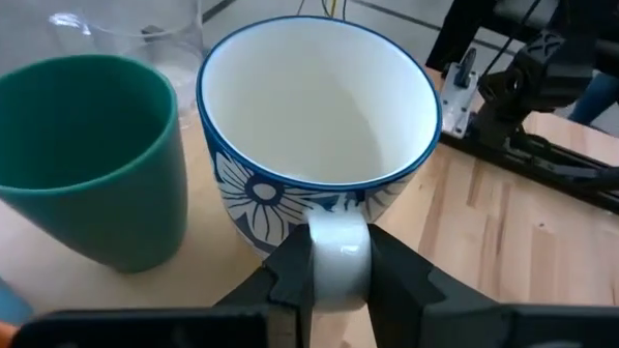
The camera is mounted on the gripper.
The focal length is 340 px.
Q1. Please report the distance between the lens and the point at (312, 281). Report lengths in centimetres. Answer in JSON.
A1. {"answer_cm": 8.5}

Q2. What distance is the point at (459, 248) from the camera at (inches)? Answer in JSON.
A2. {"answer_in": 15.9}

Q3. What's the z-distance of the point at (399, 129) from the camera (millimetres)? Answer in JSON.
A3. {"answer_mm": 140}

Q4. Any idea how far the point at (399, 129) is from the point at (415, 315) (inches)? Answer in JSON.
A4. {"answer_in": 3.5}

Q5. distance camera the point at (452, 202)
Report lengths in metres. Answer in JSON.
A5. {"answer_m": 0.446}

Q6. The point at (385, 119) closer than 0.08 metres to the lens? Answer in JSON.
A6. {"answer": false}

